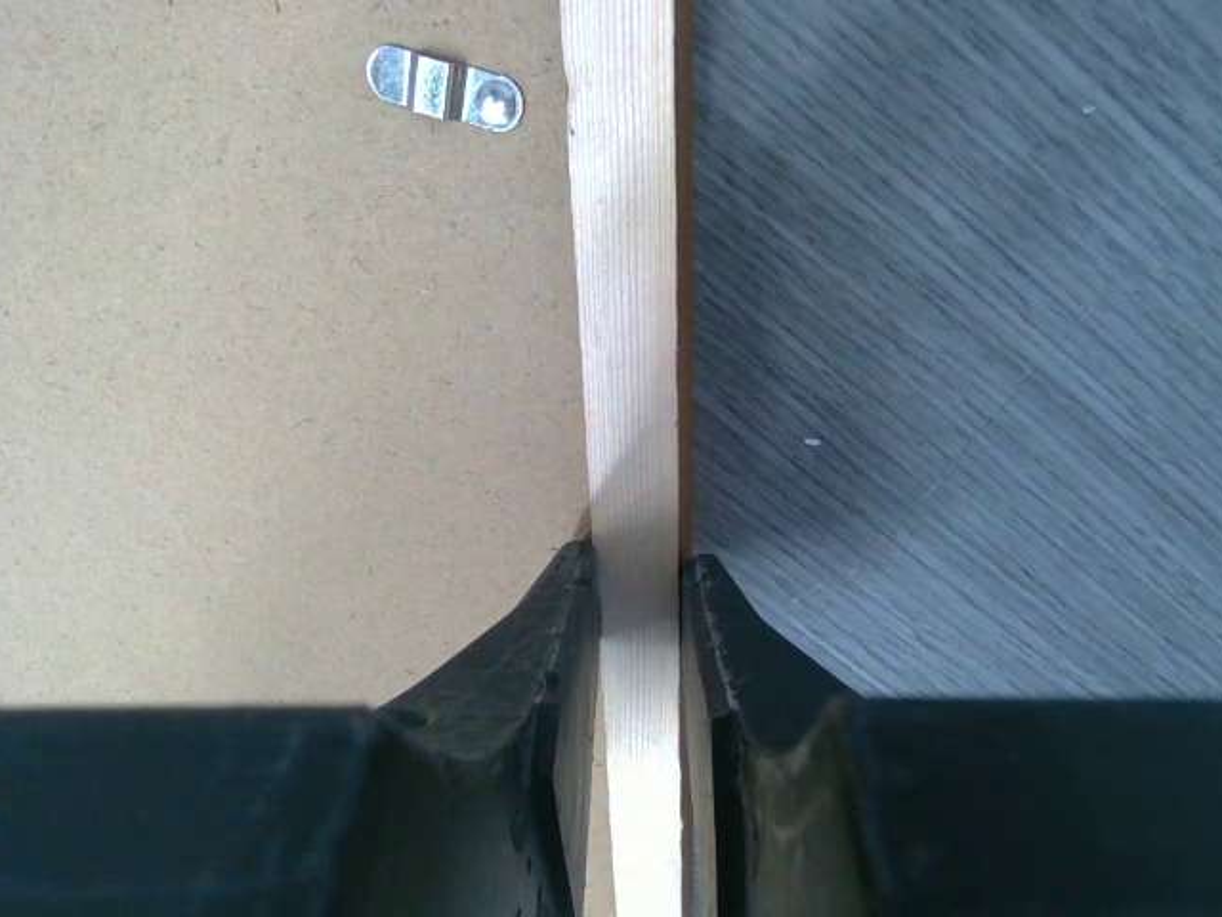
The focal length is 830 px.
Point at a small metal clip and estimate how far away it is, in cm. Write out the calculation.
Pixel: (445, 90)
Opposite edges: (367, 68), (522, 110)
Apparent size = sqrt((522 - 367)^2 + (110 - 68)^2) = 161 px
Physical size: about 2.3 cm
Distance from the camera = focal length * physical size / apparent size = 830 * 2.3 / 161 = 11.9 cm
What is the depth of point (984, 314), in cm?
13.0
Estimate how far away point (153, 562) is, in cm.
16.7
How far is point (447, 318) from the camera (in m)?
0.135
